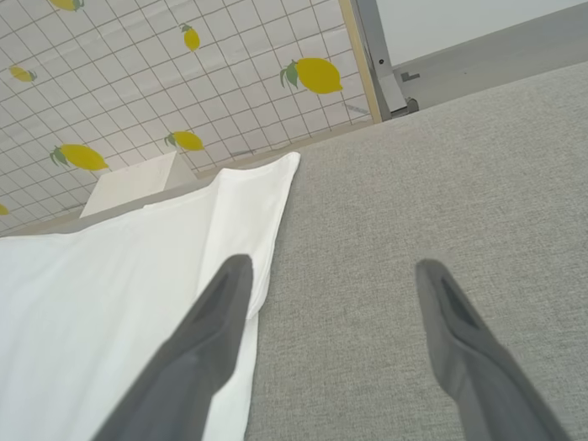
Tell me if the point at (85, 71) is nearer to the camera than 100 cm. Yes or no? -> yes
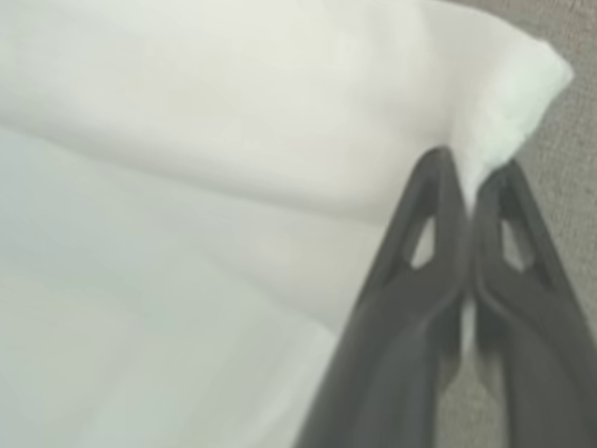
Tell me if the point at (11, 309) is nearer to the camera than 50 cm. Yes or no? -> yes
